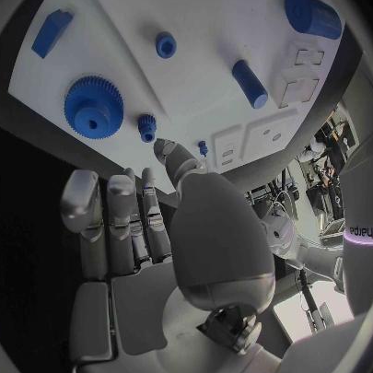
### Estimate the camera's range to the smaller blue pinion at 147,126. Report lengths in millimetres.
126 millimetres

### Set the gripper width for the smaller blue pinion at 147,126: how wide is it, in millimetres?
19 millimetres

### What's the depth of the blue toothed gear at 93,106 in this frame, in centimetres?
8.4 centimetres

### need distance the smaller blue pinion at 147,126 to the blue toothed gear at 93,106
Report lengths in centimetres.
5.8 centimetres

